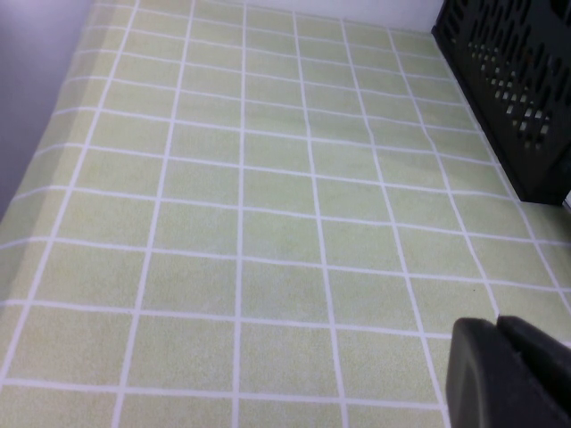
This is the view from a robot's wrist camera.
Looking through the camera, the point at (212, 193) is about 33 cm away.
The point at (171, 188) appears at a camera distance of 33 cm.
The 3D distance between the point at (481, 178) and the point at (342, 168) comes to 11 cm.
The z-distance from the camera to the point at (213, 176) is 34 cm.
Relative to the camera, the point at (128, 138) sits at a depth of 35 cm.
From the lens, the point at (342, 168) is about 37 cm away.
